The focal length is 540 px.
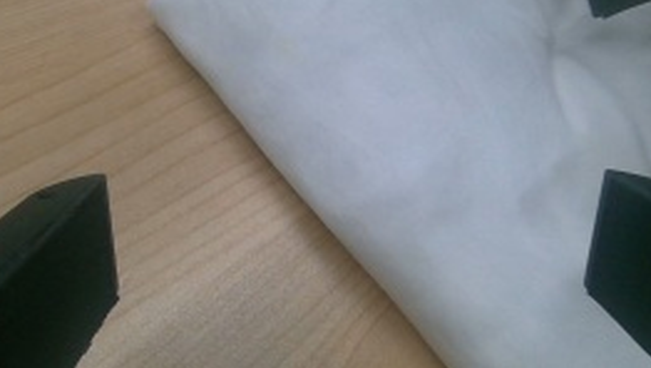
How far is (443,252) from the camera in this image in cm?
14.7

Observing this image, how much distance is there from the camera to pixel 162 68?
17.6 cm

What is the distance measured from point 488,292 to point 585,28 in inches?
4.74

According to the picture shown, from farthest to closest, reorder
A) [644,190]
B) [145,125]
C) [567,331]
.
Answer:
[145,125], [567,331], [644,190]

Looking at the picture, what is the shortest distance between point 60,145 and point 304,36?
8.1cm

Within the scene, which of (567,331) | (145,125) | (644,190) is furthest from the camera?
(145,125)

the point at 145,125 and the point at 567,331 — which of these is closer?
the point at 567,331

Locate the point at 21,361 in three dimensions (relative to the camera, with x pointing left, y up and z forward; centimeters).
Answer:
(3.9, -2.3, 6.7)

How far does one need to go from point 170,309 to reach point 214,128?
5.9cm

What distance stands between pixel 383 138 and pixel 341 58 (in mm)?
29

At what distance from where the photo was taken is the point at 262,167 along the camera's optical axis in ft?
0.55

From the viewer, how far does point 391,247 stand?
147 mm

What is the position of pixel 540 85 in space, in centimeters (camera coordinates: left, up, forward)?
(-7.1, 3.3, 18.1)

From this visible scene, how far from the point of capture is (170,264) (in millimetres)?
146

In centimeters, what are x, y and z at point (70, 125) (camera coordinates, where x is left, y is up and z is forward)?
(7.8, 1.8, 16.0)

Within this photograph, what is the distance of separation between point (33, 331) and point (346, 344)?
0.09 meters

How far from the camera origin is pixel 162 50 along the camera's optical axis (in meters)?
0.18

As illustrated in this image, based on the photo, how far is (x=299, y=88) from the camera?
0.523ft

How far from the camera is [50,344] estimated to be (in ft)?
0.24

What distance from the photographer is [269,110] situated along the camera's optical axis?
0.16 meters

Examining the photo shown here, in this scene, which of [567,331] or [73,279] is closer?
[73,279]

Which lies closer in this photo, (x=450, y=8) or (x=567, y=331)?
(x=567, y=331)

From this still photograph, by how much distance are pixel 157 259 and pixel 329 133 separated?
0.195 feet
